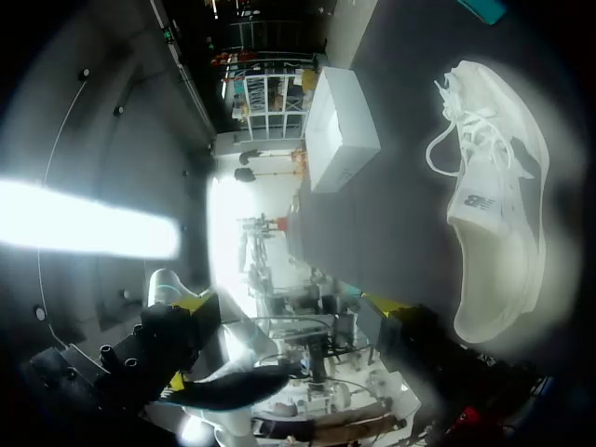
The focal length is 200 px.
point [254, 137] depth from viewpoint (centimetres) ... 487.6
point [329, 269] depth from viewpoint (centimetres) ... 96.0
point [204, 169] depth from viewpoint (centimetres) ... 481.3
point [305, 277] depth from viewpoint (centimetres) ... 443.9
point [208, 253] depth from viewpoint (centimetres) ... 469.1
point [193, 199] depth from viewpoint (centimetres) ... 473.5
